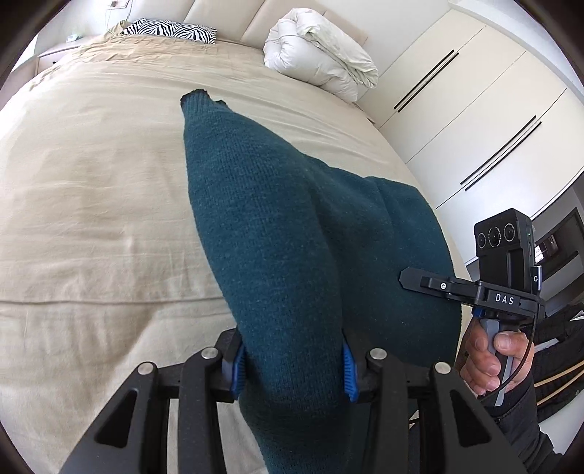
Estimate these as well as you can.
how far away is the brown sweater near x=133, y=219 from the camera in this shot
not in frame
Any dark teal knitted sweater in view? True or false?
true
